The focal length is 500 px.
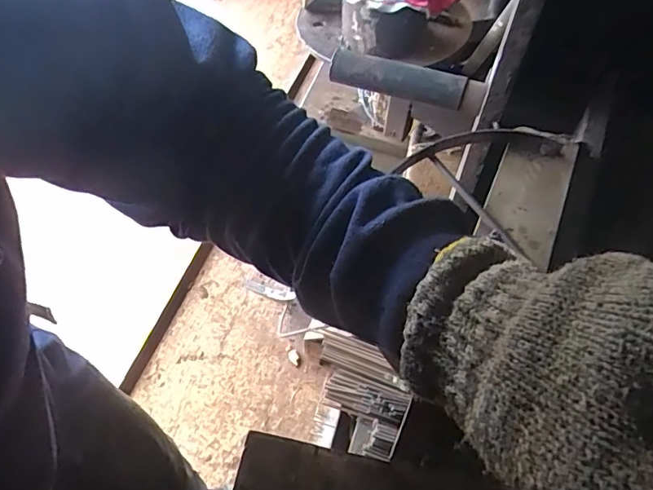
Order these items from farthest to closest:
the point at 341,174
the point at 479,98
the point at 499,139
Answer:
1. the point at 479,98
2. the point at 499,139
3. the point at 341,174

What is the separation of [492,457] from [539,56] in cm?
50.8

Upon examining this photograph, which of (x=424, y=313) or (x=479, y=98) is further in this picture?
(x=479, y=98)

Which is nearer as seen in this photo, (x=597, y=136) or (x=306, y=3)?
(x=597, y=136)

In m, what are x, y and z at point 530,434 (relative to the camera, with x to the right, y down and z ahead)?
(0.056, 0.052, 0.144)

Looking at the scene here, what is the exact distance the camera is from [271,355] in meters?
1.325

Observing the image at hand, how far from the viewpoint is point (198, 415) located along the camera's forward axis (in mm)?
1234

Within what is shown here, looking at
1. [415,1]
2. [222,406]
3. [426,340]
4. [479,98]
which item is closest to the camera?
[426,340]

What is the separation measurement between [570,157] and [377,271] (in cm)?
25.2

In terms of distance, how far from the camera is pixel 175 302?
4.540 feet

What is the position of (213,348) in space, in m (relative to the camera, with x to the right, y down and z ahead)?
(-0.305, 0.277, 1.335)

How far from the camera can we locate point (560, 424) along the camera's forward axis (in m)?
0.138

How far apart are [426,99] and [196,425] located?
1.015 m

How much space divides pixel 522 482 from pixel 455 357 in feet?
0.135

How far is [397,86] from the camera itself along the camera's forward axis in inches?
19.79

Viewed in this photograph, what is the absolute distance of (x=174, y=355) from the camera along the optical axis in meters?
1.323

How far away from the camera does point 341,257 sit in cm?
21.4

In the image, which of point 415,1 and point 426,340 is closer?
point 426,340

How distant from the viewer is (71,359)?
51.8 cm

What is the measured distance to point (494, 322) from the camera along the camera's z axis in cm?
16.7

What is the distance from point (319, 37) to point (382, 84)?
0.804ft

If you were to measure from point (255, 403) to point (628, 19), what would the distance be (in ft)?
3.560

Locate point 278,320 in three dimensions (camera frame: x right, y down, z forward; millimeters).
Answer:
(-135, 209, 1389)
